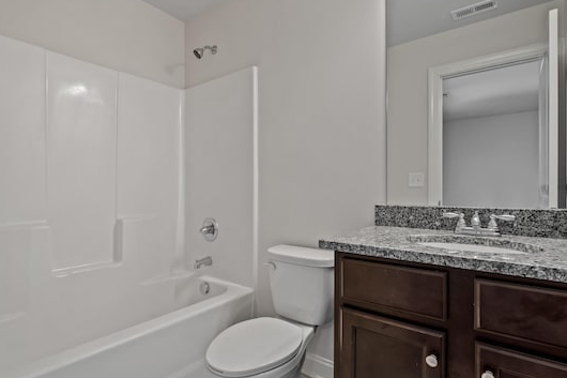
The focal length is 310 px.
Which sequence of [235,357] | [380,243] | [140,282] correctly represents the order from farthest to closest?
[140,282] → [235,357] → [380,243]

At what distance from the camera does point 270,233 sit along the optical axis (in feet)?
6.74

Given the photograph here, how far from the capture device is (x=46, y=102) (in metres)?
1.80

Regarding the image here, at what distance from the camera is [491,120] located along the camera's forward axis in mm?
1330

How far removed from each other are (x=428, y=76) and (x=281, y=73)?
2.88ft

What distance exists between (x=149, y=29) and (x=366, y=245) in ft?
7.82

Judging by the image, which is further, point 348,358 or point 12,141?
point 12,141

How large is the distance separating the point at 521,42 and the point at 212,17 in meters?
2.05

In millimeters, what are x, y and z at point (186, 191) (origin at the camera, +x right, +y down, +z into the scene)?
(-794, 15, 2545)

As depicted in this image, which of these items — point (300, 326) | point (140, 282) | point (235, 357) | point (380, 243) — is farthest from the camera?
point (140, 282)

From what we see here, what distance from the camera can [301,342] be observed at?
146 centimetres

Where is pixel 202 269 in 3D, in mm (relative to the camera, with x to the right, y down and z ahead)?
(-621, 611, 2402)

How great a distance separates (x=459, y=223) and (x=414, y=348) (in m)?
0.60

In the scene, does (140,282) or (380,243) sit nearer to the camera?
(380,243)

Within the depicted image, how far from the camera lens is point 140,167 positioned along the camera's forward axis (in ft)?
7.49

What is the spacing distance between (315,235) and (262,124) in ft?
2.63

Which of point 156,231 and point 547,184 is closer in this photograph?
point 547,184

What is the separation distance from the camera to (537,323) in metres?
0.78

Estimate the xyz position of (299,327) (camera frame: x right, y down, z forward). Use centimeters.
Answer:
(8, 70, 162)

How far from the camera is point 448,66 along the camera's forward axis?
1434 mm

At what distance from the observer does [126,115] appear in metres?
2.18

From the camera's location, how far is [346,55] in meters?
1.71

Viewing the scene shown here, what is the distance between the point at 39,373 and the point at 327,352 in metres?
1.34
